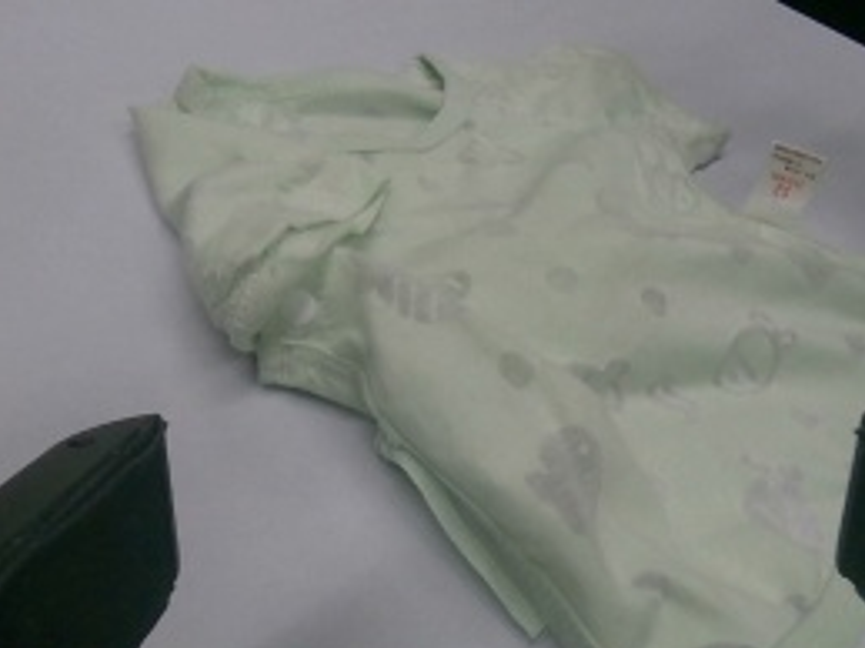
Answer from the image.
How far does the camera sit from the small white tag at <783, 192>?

25.9cm

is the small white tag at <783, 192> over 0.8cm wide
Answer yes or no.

yes

